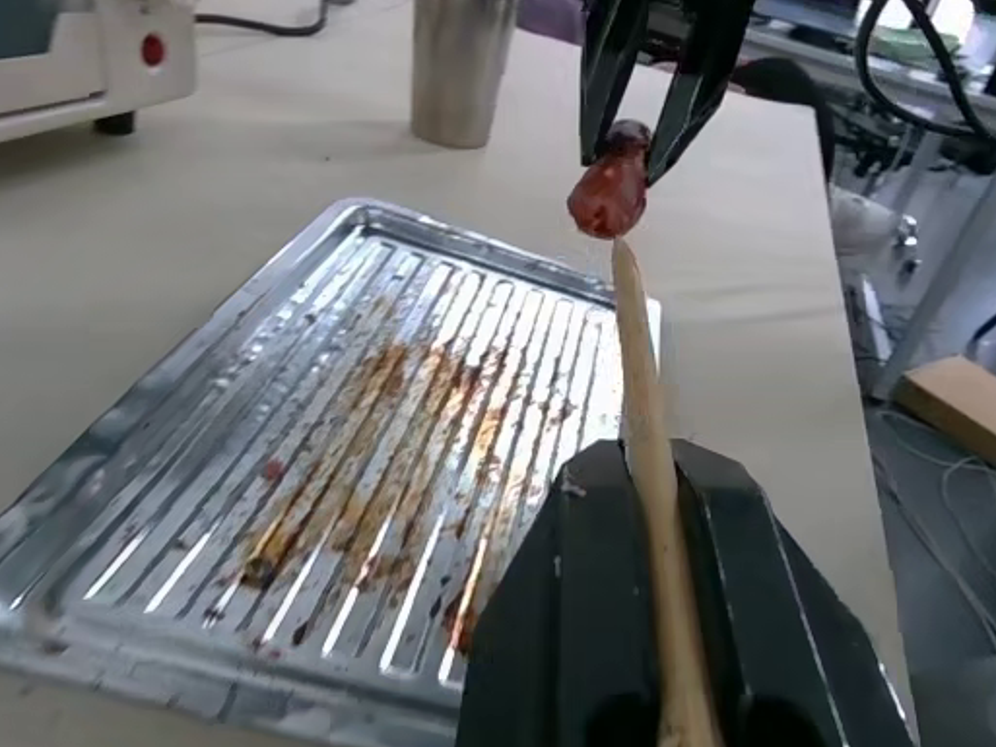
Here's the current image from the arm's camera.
Give me the width of the sausage at pixel column 606, row 202, please. Reply in plain English.
Answer: 17 mm, roughly.
Tell me the distance between the camera and the sausage at pixel column 606, row 202. Reply in plain English.
Answer: Looks like 198 mm.
